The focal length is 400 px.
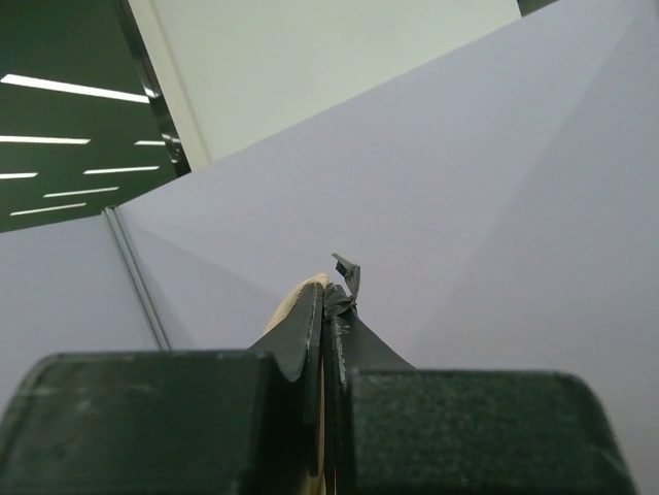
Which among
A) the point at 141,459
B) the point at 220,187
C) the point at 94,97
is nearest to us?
the point at 141,459

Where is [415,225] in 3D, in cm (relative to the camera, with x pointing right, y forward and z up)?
(16.2, 77.5, 4.1)

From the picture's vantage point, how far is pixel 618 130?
0.61 meters

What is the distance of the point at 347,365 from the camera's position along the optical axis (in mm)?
78

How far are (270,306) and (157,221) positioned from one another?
1.296 ft

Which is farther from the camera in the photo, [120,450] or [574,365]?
[574,365]

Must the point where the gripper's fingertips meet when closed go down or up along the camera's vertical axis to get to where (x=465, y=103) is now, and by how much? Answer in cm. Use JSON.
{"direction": "up", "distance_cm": 26.4}

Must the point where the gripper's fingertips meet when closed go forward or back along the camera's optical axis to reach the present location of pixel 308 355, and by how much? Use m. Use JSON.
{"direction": "back", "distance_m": 0.065}

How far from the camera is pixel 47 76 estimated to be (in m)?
2.29

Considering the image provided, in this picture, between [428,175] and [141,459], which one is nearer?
[141,459]

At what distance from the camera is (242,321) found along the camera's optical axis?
1.00 m

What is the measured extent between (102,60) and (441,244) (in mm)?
2383

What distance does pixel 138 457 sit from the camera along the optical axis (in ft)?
0.10

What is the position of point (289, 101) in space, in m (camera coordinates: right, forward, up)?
(-0.099, 0.963, 0.348)

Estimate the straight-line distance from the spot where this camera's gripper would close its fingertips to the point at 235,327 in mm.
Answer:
917

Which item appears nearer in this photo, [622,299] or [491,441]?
[491,441]

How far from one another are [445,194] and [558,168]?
7.34 inches

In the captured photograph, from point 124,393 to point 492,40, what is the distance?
0.76 meters

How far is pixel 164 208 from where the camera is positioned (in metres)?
1.04

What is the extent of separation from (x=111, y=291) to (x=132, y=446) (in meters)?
1.18

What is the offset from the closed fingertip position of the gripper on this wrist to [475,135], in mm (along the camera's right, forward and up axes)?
(253, 547, 211)

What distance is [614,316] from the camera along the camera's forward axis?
0.68m

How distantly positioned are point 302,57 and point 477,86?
0.43m

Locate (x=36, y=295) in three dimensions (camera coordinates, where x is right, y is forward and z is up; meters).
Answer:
(-0.672, 0.910, -0.110)

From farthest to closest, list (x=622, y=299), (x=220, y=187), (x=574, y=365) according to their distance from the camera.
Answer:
(x=220, y=187)
(x=574, y=365)
(x=622, y=299)

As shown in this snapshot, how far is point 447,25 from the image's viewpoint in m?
0.79

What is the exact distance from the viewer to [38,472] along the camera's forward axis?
0.095 feet
